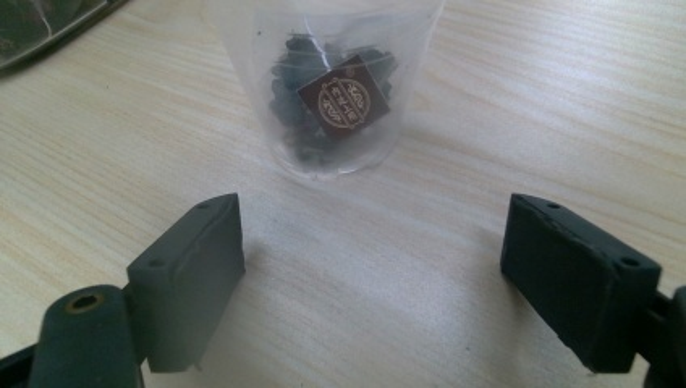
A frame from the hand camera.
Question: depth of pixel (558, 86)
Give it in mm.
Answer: About 141 millimetres

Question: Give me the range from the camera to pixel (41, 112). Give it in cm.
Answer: About 13.5 centimetres

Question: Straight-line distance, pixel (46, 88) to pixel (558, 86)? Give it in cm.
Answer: About 20.7 centimetres

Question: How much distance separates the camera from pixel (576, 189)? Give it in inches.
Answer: About 4.6 inches

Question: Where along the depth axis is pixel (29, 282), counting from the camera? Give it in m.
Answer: About 0.104 metres

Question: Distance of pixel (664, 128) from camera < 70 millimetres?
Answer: Nope

